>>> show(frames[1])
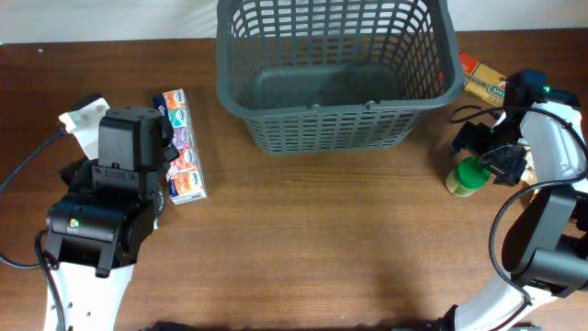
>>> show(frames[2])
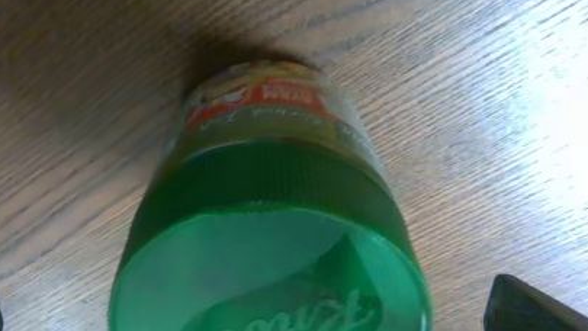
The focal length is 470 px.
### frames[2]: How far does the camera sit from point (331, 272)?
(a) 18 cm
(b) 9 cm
b

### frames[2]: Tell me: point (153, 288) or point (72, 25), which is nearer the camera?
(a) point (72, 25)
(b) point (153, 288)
b

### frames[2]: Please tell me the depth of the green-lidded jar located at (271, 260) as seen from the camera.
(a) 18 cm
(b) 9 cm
b

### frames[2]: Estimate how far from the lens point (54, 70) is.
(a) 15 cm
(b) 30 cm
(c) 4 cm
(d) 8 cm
a

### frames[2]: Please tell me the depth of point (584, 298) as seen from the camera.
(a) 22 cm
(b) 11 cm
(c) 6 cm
a

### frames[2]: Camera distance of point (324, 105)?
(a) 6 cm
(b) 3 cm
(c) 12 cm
c

